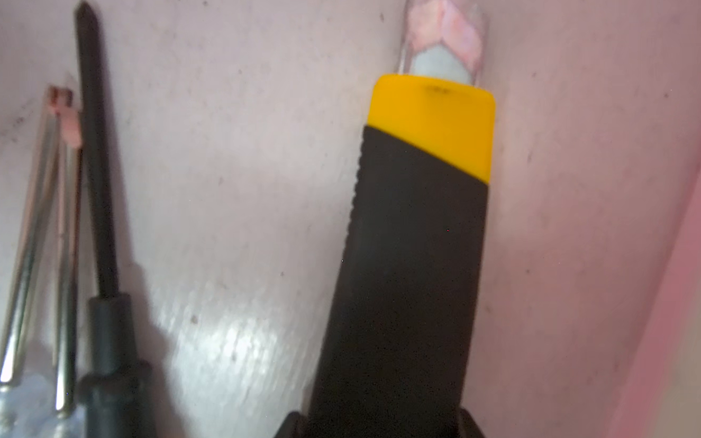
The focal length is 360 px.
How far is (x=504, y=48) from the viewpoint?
87mm

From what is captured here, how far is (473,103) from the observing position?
8.0 cm

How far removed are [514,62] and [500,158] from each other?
0.073 feet

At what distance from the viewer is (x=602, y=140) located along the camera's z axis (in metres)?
0.088

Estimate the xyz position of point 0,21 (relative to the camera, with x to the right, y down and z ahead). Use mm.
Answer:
(-84, -44, 92)

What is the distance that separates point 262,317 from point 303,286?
14 mm

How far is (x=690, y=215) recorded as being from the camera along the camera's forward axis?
0.085m

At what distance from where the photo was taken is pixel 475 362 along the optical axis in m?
0.095

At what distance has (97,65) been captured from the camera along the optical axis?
90 mm

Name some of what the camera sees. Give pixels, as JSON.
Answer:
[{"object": "yellow-black utility knife", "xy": [407, 252]}]

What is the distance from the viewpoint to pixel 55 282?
3.80 inches

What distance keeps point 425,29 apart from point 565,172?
0.049 metres

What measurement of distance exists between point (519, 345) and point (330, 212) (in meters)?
0.062

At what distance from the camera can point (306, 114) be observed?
0.091 metres

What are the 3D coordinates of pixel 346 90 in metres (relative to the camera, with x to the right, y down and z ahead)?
(-0.001, -0.030, 0.090)
